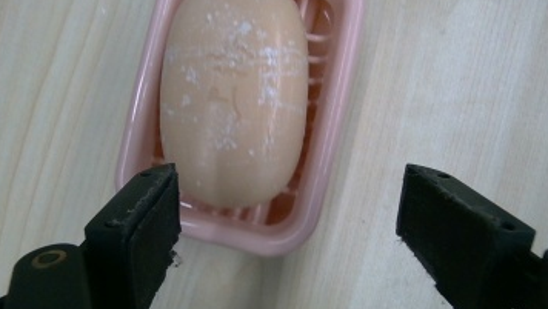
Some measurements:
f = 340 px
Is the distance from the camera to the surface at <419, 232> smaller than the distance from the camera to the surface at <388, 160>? yes
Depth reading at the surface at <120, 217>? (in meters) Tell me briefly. Close to 0.067 meters.
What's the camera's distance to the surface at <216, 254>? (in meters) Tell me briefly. Approximately 0.162 meters.
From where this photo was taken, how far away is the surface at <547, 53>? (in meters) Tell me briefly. 0.163 meters.
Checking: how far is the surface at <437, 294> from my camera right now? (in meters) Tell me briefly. That's 0.157 meters.
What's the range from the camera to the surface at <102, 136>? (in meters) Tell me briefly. 0.168 meters from the camera.
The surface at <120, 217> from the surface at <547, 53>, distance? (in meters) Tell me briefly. Best guess: 0.196 meters.
